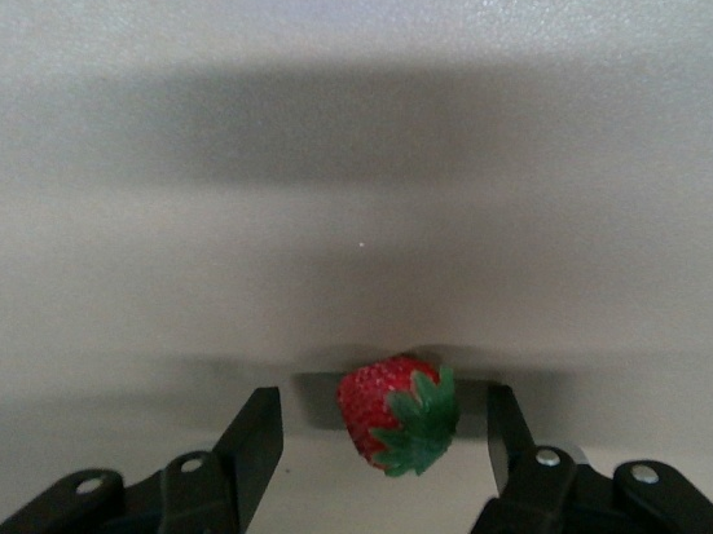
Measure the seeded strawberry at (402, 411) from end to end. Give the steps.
Physical size ~ 3.2 cm
Edge pixels: (386, 359), (422, 472)
Apparent size = sqrt((422 - 386)**2 + (472 - 359)**2) = 119 px
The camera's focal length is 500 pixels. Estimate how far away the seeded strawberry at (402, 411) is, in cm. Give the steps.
Distance from the camera = focal length * physical size / apparent size = 500 * 3.2 / 119 = 13.4 cm
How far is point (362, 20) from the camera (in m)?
0.120
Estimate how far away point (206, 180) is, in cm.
13.7
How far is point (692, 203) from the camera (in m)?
0.126
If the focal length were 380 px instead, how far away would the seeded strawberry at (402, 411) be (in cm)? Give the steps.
Distance from the camera = focal length * physical size / apparent size = 380 * 3.2 / 119 = 10.2 cm
